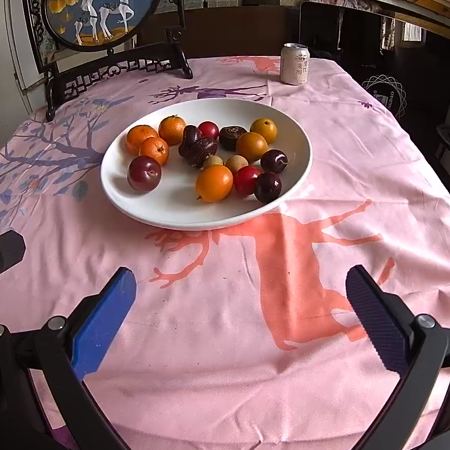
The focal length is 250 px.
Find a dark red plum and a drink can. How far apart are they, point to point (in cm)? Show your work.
Dark red plum: pixel (144, 174), depth ≈ 25.6 cm
Drink can: pixel (294, 63), depth ≈ 49.1 cm
Difference across the image ≈ 34.2 cm
Depth difference = 49.1 - 25.6 = 23.5 cm
Straight-line distance = √(difference across the image² + depth difference²) = √(34.2² + 23.5²) = 41.5 cm
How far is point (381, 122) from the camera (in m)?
0.392
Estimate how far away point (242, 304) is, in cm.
19.5
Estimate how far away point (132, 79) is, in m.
0.594
